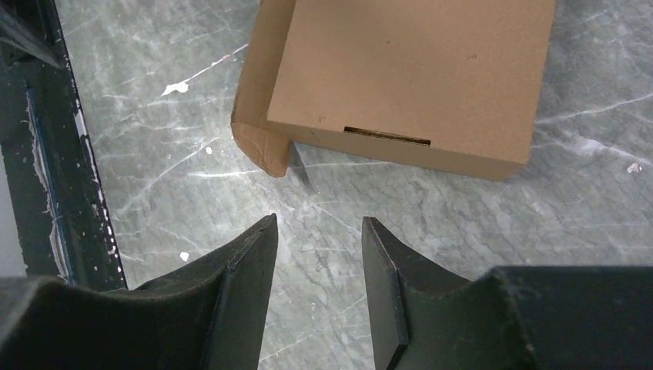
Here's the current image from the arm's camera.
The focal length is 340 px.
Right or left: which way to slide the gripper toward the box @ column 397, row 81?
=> Right for the box @ column 397, row 81.
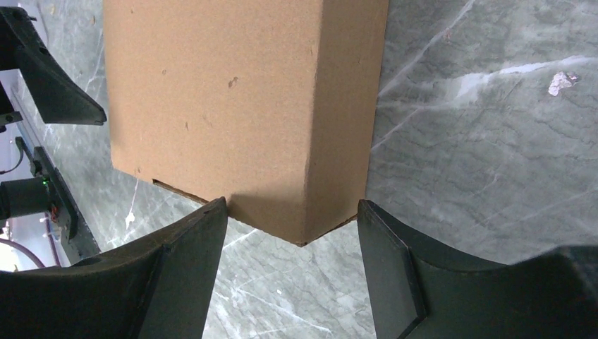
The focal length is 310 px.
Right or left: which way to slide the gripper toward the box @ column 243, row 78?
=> Left for the box @ column 243, row 78.
